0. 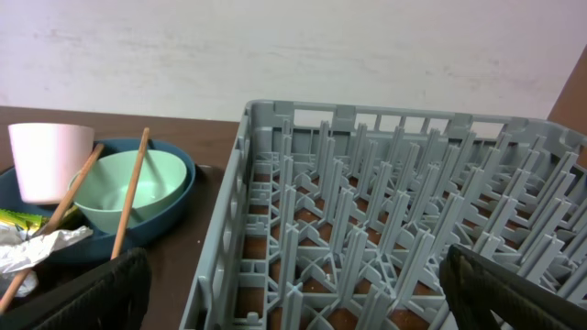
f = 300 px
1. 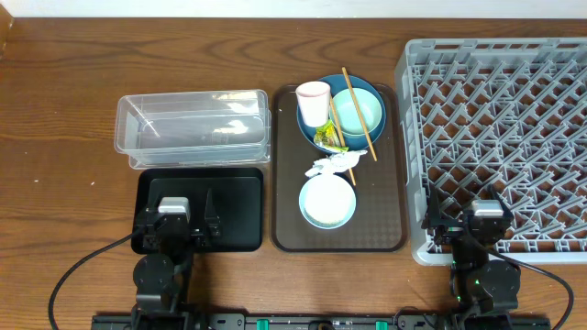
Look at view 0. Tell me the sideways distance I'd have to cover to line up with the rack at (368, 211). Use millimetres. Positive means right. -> 92
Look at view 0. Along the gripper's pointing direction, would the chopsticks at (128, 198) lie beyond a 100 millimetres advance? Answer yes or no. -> Yes.
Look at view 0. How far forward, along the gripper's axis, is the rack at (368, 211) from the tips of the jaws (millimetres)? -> 233
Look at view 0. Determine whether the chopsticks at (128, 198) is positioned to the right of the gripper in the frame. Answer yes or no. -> No.
